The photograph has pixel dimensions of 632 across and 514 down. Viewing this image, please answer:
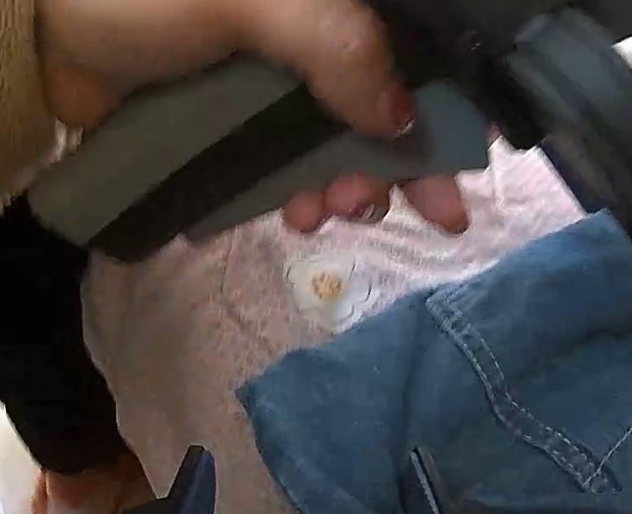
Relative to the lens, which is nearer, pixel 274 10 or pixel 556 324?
pixel 274 10

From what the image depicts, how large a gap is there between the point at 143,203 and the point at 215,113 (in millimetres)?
29

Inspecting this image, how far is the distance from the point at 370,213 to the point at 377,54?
4.6cm

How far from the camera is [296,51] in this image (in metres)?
0.103

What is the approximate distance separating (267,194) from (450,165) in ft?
0.153

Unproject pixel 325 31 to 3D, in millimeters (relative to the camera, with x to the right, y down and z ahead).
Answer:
(2, -46, 99)

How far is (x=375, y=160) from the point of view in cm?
12.7

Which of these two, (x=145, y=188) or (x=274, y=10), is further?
(x=145, y=188)

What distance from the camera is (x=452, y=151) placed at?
12.8cm

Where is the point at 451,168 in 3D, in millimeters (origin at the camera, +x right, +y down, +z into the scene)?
(34, -23, 131)

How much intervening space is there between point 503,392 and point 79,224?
129 millimetres

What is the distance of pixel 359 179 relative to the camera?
0.129 m

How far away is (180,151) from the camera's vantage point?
0.119 meters

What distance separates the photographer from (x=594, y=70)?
0.086 meters

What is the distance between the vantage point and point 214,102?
0.114 meters

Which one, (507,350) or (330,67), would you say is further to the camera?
(507,350)

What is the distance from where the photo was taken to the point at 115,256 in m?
0.132

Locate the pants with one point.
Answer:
[570,386]
